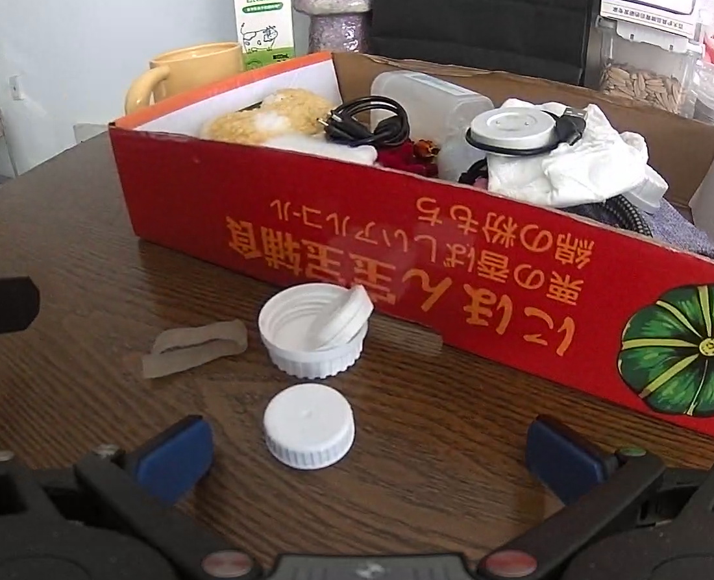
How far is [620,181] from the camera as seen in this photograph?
17.5cm

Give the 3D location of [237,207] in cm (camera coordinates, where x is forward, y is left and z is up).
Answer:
(20.3, 5.2, 3.6)

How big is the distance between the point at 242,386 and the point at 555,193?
138 millimetres

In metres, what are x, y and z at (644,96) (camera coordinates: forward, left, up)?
(0.412, -0.299, 0.207)

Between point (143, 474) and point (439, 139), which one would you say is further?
point (439, 139)

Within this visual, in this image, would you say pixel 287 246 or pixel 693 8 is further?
pixel 693 8

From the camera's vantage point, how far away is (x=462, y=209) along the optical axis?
0.149 meters

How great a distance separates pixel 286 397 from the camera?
156 mm

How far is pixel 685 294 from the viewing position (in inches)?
4.81

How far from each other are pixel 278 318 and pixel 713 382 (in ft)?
0.530

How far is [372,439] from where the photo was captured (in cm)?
15.5

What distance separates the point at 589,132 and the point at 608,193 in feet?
0.155

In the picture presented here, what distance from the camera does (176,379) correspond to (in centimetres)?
17.7

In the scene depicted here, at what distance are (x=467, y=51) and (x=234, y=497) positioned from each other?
1.693 feet

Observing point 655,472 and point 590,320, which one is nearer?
point 655,472

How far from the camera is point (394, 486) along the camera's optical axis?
0.140m

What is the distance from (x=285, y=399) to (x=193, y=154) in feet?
0.377

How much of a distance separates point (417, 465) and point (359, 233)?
0.276 ft

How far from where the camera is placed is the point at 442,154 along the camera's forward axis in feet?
0.858

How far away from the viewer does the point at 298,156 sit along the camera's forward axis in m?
0.170

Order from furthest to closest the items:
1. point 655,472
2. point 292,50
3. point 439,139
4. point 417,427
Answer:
point 292,50, point 439,139, point 417,427, point 655,472

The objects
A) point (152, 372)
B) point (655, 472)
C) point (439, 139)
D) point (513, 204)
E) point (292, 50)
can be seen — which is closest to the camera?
point (655, 472)

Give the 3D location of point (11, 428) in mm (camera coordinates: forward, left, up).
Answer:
(155, 142, -55)
